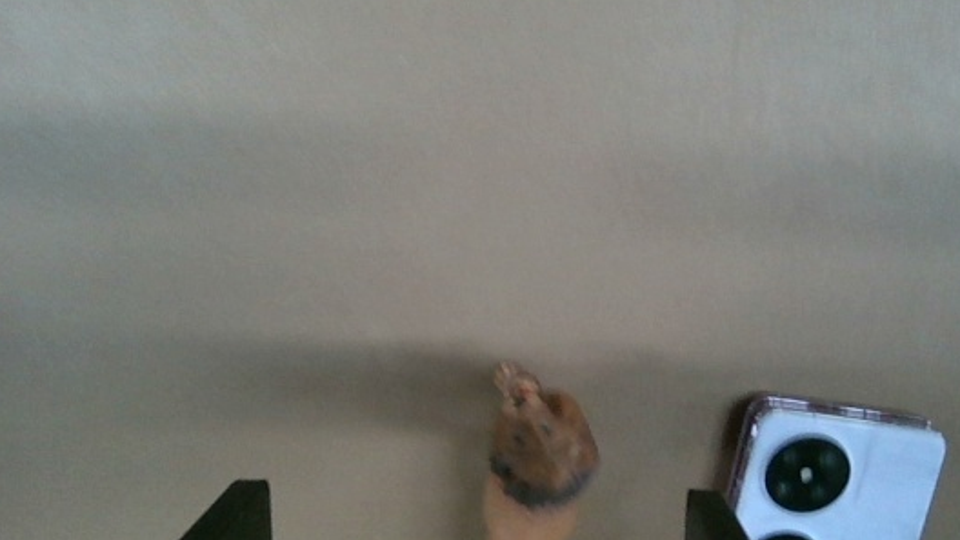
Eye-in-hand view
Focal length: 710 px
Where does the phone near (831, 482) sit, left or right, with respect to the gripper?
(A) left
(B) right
B
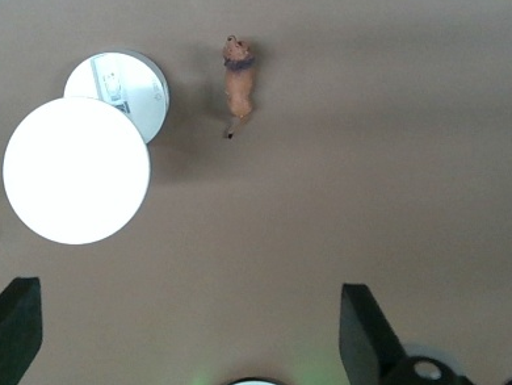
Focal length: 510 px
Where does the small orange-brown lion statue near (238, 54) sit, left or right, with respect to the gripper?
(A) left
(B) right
B
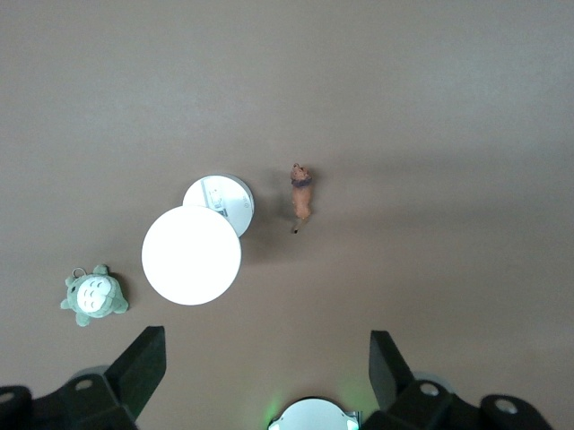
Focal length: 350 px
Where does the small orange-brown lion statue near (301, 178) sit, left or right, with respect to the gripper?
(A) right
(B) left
A
